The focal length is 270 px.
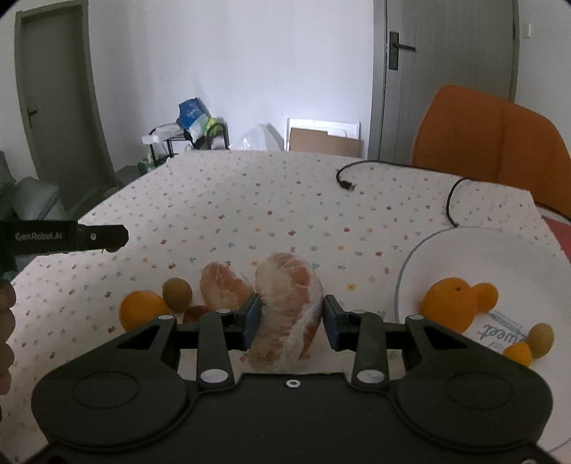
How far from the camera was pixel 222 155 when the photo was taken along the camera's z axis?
466 millimetres

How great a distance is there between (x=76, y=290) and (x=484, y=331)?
1.215 feet

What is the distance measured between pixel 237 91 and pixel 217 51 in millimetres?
326

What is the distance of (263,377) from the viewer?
0.057 metres

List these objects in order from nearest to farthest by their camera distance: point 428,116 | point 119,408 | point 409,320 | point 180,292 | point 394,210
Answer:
point 119,408
point 409,320
point 180,292
point 394,210
point 428,116

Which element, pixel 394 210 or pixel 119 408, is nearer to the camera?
pixel 119 408

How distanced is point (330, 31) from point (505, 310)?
61.47 inches

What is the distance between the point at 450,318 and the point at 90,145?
2739 millimetres

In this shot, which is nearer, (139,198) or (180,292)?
(180,292)

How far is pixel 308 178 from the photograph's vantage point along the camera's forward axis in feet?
1.196

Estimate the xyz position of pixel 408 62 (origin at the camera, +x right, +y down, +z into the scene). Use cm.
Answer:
(61.3, -93.4, 111.6)

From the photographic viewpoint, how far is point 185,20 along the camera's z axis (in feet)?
4.179

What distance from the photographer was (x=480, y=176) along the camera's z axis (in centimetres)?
48.7

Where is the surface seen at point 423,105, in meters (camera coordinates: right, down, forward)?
(0.715, -0.724, 1.222)

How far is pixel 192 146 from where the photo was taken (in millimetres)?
1713

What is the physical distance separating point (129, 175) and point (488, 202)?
2.557 meters

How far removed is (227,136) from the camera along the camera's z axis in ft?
5.721

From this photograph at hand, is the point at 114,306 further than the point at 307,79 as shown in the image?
No

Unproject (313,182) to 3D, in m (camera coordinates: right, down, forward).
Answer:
(0.025, -0.074, 0.356)

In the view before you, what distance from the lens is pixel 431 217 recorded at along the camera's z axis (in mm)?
282

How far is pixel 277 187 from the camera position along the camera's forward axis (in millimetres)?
349

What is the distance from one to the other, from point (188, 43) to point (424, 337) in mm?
2044

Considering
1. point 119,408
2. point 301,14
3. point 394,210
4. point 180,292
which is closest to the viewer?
point 119,408
